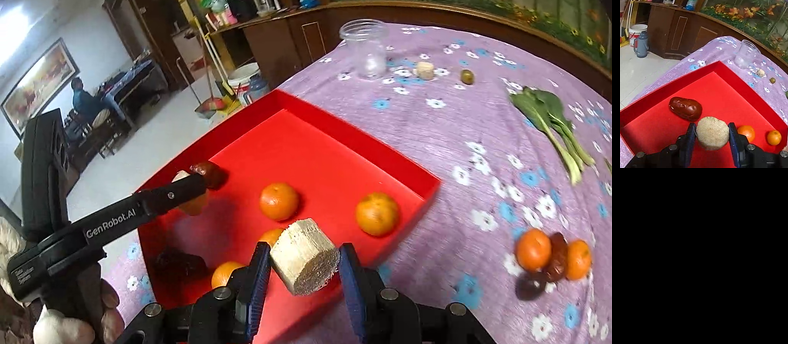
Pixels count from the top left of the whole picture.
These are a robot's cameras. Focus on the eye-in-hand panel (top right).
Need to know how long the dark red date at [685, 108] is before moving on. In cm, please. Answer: 4.7 cm
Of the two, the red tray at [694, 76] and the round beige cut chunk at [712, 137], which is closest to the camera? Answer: The round beige cut chunk
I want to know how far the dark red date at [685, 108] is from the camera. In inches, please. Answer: 5.6 in
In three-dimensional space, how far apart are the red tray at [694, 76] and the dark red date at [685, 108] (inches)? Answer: 3.0 in
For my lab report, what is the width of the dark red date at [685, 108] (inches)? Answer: 1.2 in
